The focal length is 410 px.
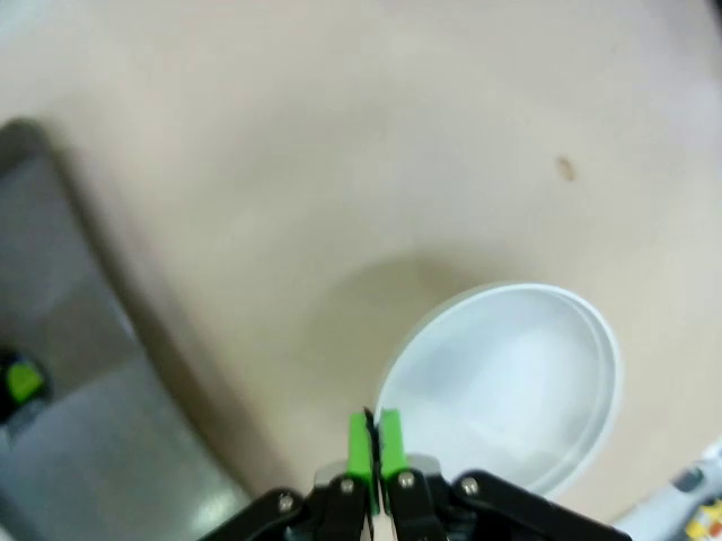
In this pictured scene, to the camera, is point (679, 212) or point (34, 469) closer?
point (34, 469)

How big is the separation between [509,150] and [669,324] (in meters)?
0.247

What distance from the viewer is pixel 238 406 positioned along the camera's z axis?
0.230 m

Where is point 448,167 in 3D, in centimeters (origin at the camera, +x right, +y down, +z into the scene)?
(5.4, -6.3, 22.0)

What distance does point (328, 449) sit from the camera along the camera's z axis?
0.826ft

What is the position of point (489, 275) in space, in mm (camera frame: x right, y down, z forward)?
(84, -2, 243)

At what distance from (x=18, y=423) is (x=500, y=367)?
29.9cm

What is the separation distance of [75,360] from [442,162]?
0.799 ft

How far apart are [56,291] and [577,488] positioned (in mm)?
461

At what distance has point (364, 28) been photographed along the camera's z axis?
0.623ft

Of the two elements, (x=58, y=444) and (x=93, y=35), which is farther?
(x=58, y=444)

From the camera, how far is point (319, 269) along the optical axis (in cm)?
21.6

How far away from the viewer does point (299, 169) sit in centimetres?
20.3

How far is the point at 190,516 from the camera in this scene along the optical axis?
0.243m

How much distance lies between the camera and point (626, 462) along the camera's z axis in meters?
0.341

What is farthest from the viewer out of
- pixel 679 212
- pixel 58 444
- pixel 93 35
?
pixel 679 212

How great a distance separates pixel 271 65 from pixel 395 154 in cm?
8.1

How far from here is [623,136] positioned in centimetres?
24.0

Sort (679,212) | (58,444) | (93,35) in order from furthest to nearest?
(679,212), (58,444), (93,35)

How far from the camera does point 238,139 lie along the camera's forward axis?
0.192 metres

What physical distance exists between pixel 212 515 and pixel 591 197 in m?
0.347

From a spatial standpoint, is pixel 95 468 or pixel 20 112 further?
pixel 95 468

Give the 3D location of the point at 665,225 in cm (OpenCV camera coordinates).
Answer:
(26.2, -4.5, 27.0)
